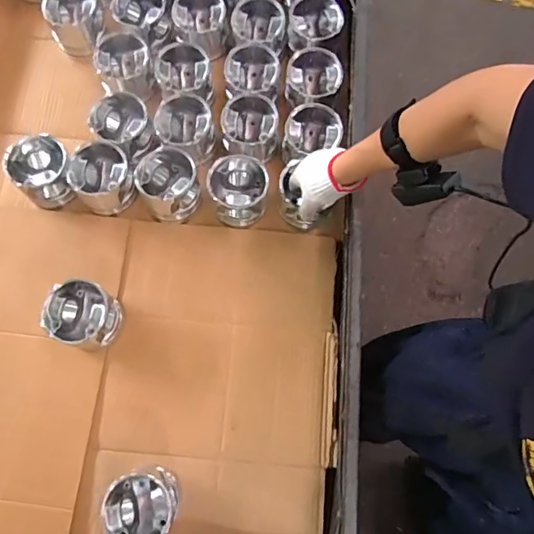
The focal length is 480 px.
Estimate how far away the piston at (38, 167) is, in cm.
77.4
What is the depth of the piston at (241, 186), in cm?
77.2
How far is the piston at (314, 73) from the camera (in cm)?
81.9
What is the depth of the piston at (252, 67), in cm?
82.7
